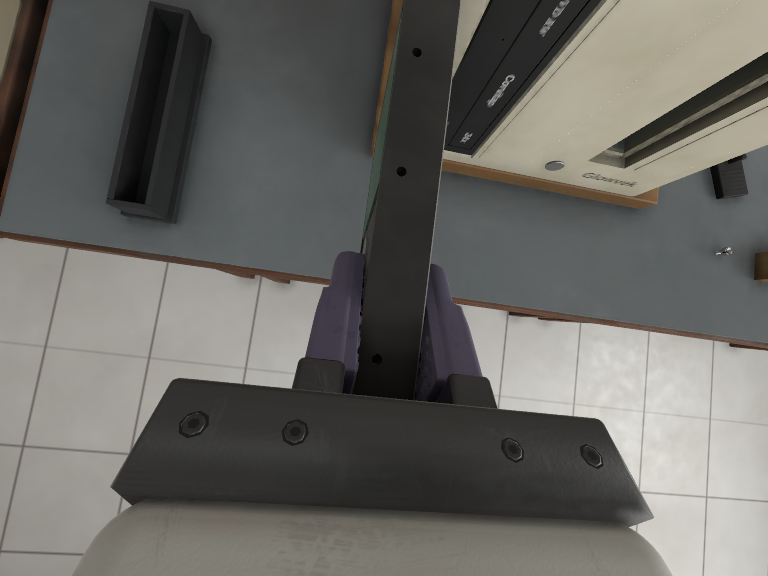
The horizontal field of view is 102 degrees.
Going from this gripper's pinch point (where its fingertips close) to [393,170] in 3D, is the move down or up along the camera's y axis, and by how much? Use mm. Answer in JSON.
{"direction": "up", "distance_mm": 40}

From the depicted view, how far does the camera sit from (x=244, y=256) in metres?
0.256

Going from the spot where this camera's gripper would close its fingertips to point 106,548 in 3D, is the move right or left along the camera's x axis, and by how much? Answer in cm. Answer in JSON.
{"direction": "left", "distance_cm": 3.7}

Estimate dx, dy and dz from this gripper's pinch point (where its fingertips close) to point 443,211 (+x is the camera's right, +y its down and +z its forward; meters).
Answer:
(0.054, -0.071, 0.150)

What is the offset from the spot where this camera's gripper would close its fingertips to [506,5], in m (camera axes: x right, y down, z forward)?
(0.053, -0.123, 0.002)

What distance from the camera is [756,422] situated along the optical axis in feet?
4.190

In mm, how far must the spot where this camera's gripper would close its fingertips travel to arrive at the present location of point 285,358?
1011

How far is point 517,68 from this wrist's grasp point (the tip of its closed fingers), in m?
0.142

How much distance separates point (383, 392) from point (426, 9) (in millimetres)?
127

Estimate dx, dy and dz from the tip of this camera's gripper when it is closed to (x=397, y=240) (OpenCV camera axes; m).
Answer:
(0.004, -0.017, -0.033)

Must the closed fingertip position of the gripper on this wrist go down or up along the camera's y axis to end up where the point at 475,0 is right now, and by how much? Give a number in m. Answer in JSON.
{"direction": "up", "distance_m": 0.125}

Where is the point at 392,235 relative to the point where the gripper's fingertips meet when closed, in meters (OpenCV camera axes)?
(0.003, -0.019, -0.033)

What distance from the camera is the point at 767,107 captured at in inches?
6.57

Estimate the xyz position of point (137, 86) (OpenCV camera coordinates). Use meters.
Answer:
(-0.180, -0.147, 0.228)

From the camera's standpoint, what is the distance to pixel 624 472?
6.4 cm

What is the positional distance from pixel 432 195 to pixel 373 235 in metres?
0.024

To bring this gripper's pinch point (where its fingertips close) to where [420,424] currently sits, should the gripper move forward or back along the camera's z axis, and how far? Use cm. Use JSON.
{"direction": "back", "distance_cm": 6.8}

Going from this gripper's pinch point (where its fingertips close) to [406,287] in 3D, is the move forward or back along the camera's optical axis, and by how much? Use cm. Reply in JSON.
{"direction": "back", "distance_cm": 3.4}

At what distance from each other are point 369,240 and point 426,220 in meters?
0.039

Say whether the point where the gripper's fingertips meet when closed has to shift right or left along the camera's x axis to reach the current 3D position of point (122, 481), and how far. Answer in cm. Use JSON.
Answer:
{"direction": "left", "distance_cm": 4.0}
